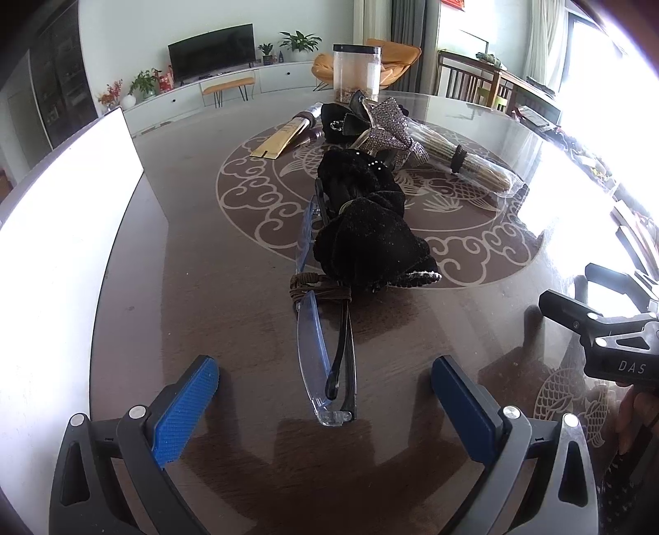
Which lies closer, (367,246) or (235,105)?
(367,246)

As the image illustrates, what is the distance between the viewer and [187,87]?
184.8cm

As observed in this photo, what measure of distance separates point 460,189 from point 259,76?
297.2cm

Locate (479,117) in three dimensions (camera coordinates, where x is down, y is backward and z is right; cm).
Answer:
(-39.2, -40.8, 36.4)

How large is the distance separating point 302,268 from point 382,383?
0.251ft

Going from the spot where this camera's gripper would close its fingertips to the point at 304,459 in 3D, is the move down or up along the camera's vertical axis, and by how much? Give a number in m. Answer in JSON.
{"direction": "down", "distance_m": 0.040}

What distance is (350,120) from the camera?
0.18m

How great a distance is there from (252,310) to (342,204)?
0.251 feet

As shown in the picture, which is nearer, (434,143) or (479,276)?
(479,276)

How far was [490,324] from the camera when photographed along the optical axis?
12.4cm

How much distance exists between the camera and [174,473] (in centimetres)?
8.1

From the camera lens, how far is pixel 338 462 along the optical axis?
9.0cm

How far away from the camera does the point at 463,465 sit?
3.26 inches

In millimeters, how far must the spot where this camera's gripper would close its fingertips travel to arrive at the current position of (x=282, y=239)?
77

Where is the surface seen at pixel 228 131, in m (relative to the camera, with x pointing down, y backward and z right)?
(-0.222, -0.297, -0.135)

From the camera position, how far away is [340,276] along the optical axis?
0.373 ft

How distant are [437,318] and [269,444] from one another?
0.11 metres

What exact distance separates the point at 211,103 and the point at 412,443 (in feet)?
10.41

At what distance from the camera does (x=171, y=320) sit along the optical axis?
5.09 inches

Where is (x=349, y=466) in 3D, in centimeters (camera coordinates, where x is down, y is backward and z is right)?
(7.7, -8.8, 1.1)

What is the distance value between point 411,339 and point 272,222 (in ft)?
0.39

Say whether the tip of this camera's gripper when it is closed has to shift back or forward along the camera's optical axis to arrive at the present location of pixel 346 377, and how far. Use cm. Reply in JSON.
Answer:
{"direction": "back", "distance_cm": 1.9}

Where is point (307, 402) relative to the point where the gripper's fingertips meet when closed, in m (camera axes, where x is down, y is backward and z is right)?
(0.018, 0.024, -0.007)

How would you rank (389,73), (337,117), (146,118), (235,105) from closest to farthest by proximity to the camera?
1. (337,117)
2. (235,105)
3. (389,73)
4. (146,118)

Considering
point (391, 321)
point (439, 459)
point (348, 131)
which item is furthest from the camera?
point (348, 131)

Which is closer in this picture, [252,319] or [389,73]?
[252,319]

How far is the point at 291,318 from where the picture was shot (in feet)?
0.43
